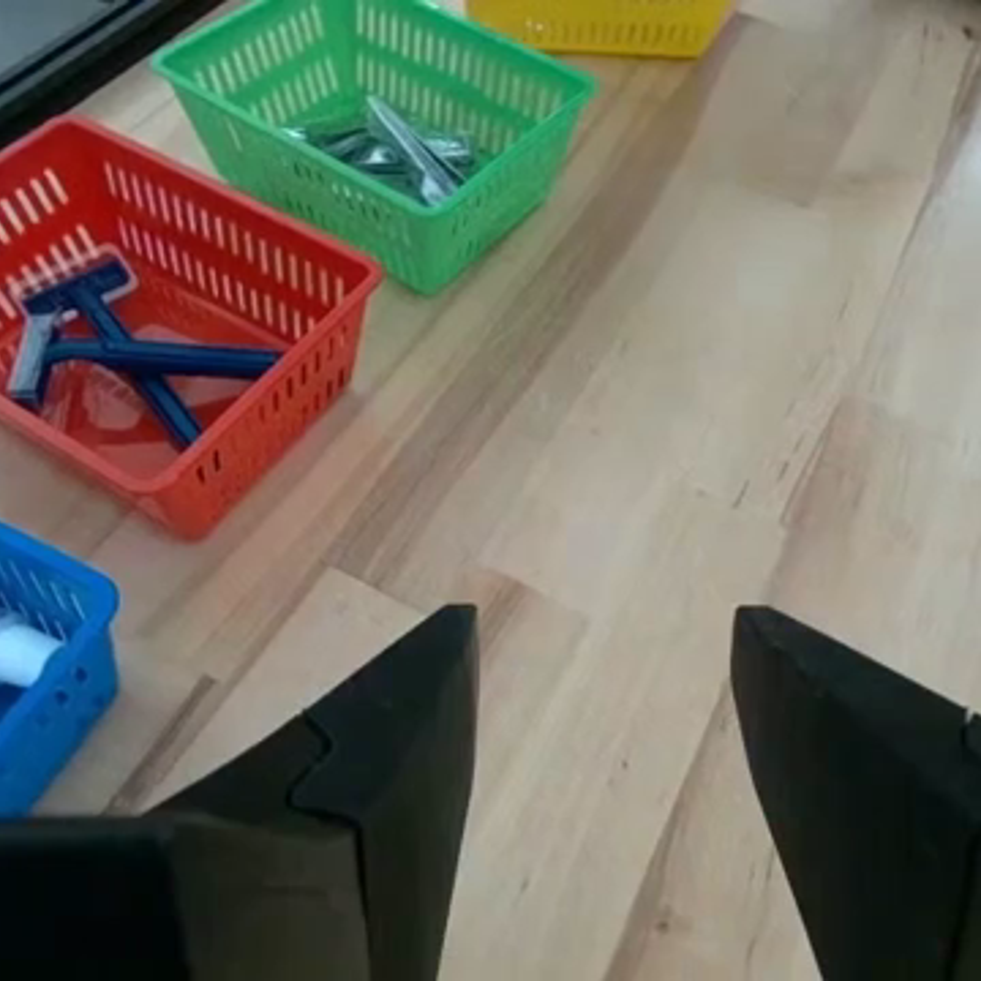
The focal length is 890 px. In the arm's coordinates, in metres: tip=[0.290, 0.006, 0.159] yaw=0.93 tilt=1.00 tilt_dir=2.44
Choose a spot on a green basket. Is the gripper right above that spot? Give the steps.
Green basket: at (284, 66)
Where the gripper would land: (512, 931)
Offset right in the picture ≈ -0.114 m
Offset up in the picture ≈ 0.352 m
Picture right, in the arm's axes = (cos(yaw), sin(yaw)) = (cos(0.93), sin(0.93)) = (0.598, 0.802)
Picture up, in the arm's axes = (-sin(yaw), cos(yaw)) = (-0.802, 0.598)
Move = offset right × picture right + offset up × picture up = -0.114 × (0.598, 0.802) + 0.352 × (-0.802, 0.598) = (-0.350, 0.119) m
Target = tip + move = (0.290, 0.006) + (-0.350, 0.119) = (-0.060, 0.125) m
Length of the move = √((-0.350)² + 0.119²) = 0.370 m
Lined up (within 0.02 m)? 0.370 ≥ 0.02, so no
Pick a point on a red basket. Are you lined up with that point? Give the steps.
Red basket: at (254, 284)
Where the gripper would land: (512, 931)
Offset right in the picture ≈ -0.103 m
Offset up in the picture ≈ 0.215 m
Picture right, in the arm's axes = (cos(yaw), sin(yaw)) = (cos(0.93), sin(0.93)) = (0.598, 0.802)
Picture up, in the arm's axes = (-sin(yaw), cos(yaw)) = (-0.802, 0.598)
Move = offset right × picture right + offset up × picture up = -0.103 × (0.598, 0.802) + 0.215 × (-0.802, 0.598) = (-0.234, 0.046) m
Target = tip + move = (0.290, 0.006) + (-0.234, 0.046) = (0.056, 0.052) m
Length of the move = √((-0.234)² + 0.046²) = 0.238 m
Lined up (within 0.02 m)? 0.238 ≥ 0.02, so no
